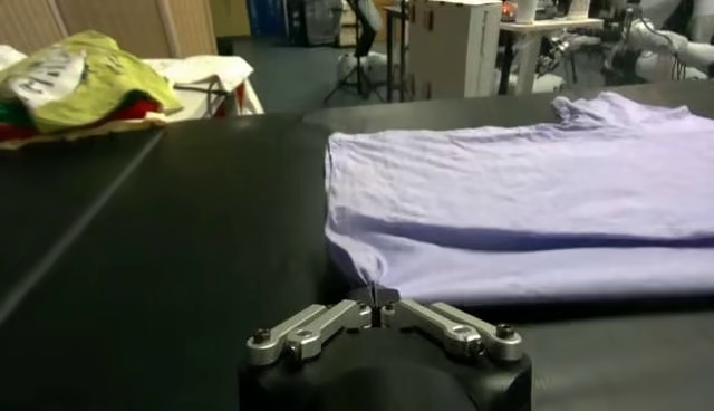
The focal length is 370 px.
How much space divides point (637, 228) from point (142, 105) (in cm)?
64.5

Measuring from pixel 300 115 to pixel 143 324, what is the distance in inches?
15.97

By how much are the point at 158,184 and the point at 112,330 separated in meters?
0.208

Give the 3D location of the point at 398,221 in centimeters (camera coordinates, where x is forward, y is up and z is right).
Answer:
(30.3, -1.2, 3.4)

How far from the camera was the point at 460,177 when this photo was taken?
1.240ft

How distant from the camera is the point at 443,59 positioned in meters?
1.469

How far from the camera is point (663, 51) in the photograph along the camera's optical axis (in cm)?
154.1

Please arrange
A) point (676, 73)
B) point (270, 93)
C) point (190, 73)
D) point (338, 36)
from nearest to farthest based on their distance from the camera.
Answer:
point (190, 73), point (676, 73), point (270, 93), point (338, 36)

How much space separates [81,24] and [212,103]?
5.283 feet

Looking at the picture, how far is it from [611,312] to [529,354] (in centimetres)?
7.3

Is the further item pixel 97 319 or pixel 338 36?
pixel 338 36

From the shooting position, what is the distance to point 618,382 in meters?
0.197

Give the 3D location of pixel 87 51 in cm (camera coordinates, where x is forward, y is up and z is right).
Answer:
(61.0, 25.9, -45.4)

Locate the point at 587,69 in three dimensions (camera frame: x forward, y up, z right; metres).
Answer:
(3.657, 1.375, 2.317)

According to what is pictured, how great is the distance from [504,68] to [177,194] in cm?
241.8

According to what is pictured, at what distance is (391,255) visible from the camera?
0.927 feet

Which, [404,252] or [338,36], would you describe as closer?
[404,252]

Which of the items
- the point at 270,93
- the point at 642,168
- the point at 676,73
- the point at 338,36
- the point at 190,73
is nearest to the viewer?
the point at 642,168

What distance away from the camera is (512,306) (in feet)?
0.848

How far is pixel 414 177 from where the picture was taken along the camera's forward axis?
38.1 cm

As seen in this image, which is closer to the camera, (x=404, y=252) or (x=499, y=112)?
(x=404, y=252)

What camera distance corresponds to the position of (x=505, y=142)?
0.447 meters

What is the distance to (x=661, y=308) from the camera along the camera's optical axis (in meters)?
0.251
